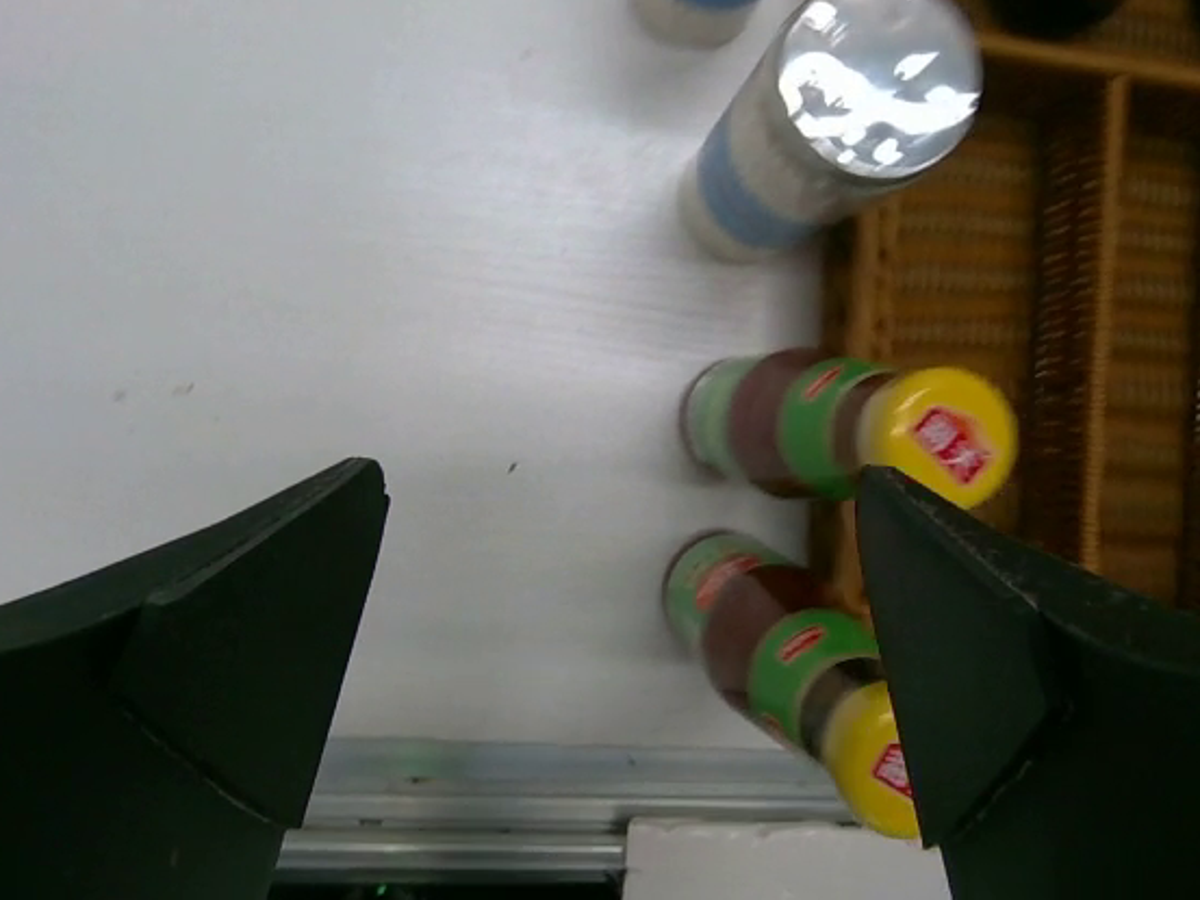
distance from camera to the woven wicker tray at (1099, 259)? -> The camera is separated from the woven wicker tray at (1099, 259) by 13.4 in.
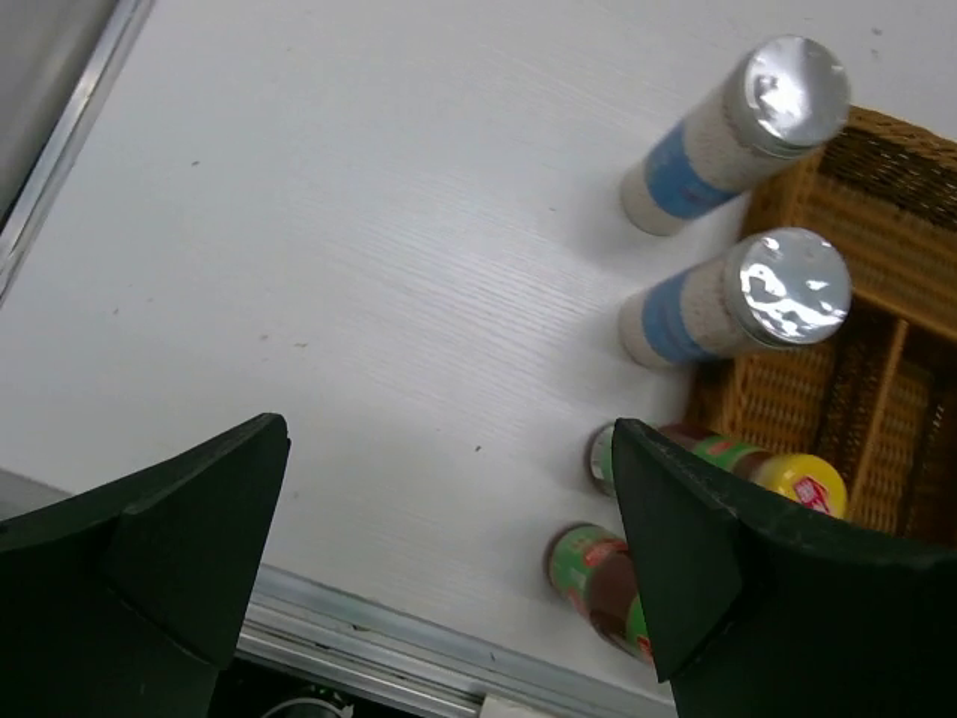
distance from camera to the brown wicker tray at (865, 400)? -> The camera is separated from the brown wicker tray at (865, 400) by 15.2 in.
